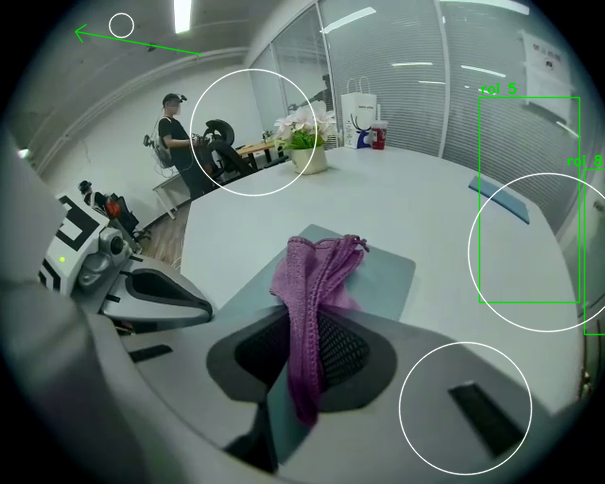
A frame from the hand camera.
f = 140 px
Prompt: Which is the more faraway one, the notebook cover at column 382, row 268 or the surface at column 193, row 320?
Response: notebook cover at column 382, row 268

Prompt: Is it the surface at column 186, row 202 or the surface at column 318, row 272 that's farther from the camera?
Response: surface at column 186, row 202

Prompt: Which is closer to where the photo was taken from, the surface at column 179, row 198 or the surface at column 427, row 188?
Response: surface at column 427, row 188

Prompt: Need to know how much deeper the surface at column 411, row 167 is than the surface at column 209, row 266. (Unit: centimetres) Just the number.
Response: 19.0

